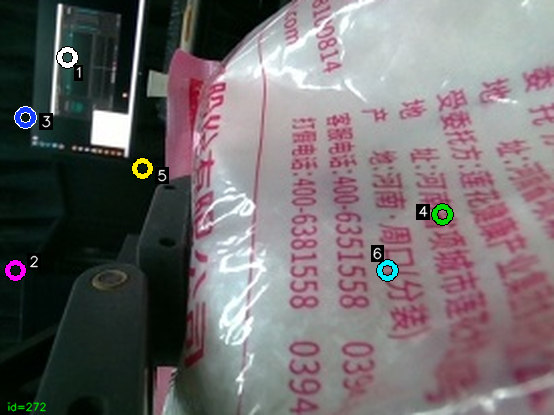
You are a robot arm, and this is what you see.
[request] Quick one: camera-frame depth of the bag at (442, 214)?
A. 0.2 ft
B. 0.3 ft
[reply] B. 0.3 ft
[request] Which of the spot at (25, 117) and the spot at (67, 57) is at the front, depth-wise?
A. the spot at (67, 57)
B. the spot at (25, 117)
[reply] A. the spot at (67, 57)
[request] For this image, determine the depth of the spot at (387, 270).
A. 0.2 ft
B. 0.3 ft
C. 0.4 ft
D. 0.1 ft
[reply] B. 0.3 ft
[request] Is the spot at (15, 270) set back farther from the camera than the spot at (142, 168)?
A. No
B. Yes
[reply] B. Yes
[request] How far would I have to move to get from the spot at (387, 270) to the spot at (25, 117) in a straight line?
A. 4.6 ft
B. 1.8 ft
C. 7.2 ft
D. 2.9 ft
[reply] C. 7.2 ft
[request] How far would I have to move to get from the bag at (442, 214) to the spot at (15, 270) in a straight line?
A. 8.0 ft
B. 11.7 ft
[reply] A. 8.0 ft
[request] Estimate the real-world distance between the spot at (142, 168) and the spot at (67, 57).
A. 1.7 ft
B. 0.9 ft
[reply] A. 1.7 ft
